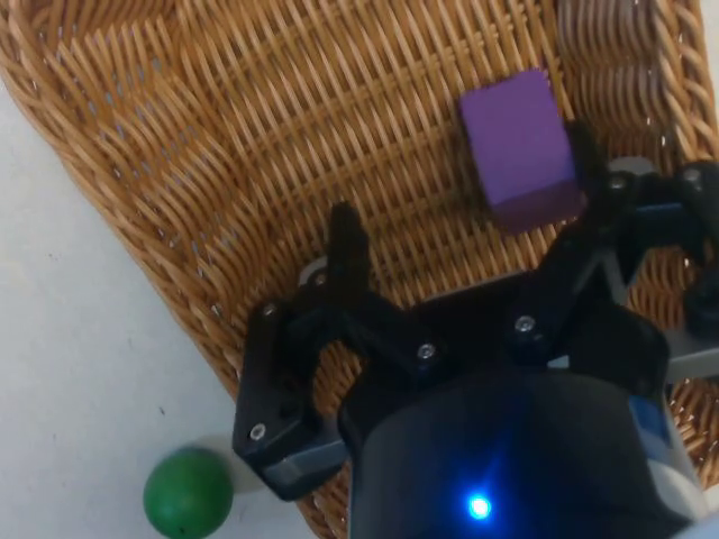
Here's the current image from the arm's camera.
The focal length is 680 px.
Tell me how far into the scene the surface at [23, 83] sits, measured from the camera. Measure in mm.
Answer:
Around 203 mm
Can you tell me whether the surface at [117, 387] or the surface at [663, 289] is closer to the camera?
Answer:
The surface at [663, 289]
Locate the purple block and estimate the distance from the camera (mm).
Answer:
[520, 149], 231 mm
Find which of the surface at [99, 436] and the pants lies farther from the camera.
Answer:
I can't find the pants in this picture.
